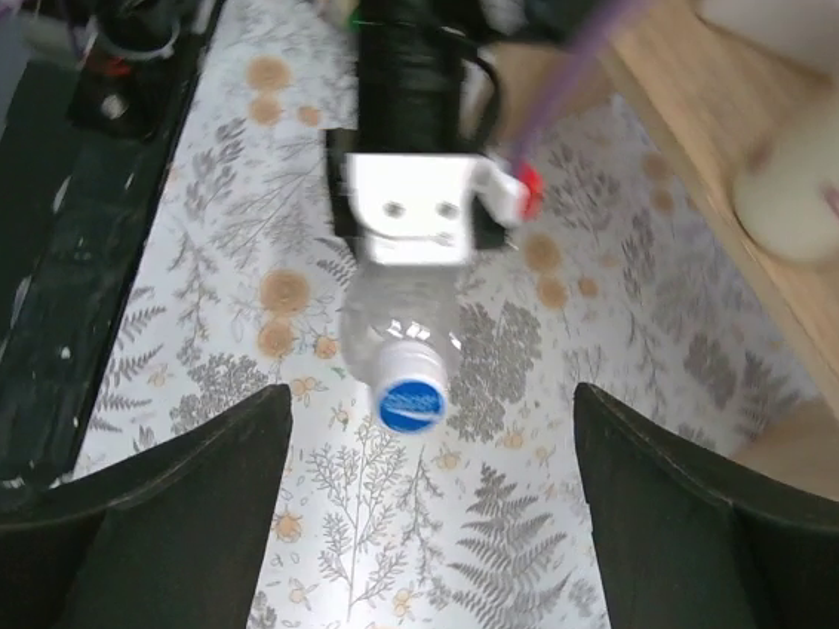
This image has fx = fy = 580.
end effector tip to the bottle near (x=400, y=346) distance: 79 mm
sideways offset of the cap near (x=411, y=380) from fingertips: 8 mm to the left
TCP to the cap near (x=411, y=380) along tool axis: 39 mm
